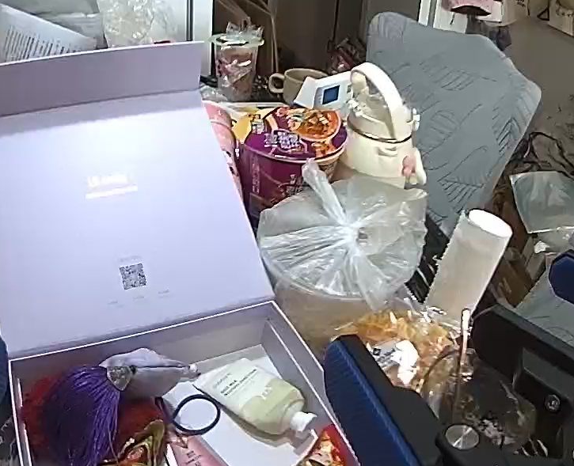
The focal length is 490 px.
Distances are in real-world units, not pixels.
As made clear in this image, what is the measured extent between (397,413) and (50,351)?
30.7 centimetres

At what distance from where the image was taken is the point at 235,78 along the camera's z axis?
812 millimetres

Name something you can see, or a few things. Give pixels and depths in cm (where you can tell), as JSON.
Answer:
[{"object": "black hair tie", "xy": [195, 414]}, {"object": "purple tassel", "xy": [80, 418], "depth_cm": 27.1}, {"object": "knotted plastic bag", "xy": [337, 248], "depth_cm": 41.1}, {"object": "cream tube", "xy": [258, 395], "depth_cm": 37.4}]

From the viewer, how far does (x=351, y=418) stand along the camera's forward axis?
10.5 cm

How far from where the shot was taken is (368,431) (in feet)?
0.312

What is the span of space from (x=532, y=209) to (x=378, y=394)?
187.7cm

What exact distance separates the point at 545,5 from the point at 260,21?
1753 millimetres

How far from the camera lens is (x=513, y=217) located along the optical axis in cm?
181.9

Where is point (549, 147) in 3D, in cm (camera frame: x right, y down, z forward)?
(114.6, -33.2, 184.7)

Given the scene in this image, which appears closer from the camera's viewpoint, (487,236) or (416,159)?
(487,236)

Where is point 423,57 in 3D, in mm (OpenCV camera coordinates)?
(272, -318, 852)

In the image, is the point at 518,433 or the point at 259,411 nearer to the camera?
the point at 259,411

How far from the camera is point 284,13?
353.0cm

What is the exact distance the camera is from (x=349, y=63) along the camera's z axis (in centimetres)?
242.8

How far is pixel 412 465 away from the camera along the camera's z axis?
0.077 m

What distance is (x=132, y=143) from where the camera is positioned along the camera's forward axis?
1.369ft

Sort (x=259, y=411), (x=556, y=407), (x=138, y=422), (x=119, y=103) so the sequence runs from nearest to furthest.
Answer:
(x=556, y=407)
(x=138, y=422)
(x=259, y=411)
(x=119, y=103)

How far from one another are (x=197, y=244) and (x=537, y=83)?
2209 mm
